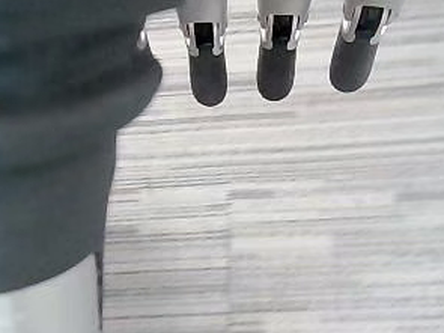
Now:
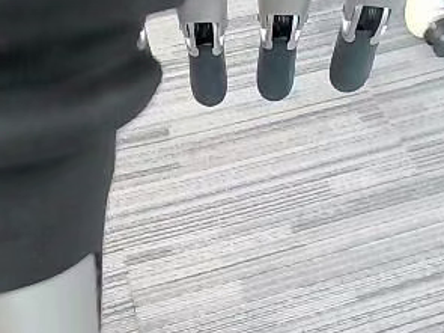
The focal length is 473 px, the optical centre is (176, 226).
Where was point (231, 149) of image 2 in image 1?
[351, 107]
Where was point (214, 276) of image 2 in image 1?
[308, 226]
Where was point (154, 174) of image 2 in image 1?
[269, 118]
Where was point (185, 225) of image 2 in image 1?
[290, 172]
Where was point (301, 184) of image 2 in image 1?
[415, 155]
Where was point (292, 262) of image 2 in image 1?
[390, 230]
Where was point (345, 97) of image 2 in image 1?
out of view
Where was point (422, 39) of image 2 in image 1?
out of view
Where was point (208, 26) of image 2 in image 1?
on the gripper
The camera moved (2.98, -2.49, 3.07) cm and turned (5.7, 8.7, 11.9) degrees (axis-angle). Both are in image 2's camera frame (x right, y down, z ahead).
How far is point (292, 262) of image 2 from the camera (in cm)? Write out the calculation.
In image 1: (390, 230)
Lens distortion: small
Without the rotation = (390, 230) rotated by (-5.7, -8.7, -11.9) degrees = (310, 241)
Disparity in y = 241 − 262 = -21 px
Pixels from centre = 241 − 226 = 15 px
Depth = (focal length × move down − pixels from centre × move ahead) ÷ disparity = (473 × (-2.49) − 15 × 3.07) ÷ (-21) = (-1177.77 − 46.05) ÷ (-21) = -1223.82 ÷ (-21) = 58.3 cm
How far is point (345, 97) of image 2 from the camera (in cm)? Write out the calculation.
In image 1: out of view, so can't triangulate
Estimated depth ≈ 71.5 cm
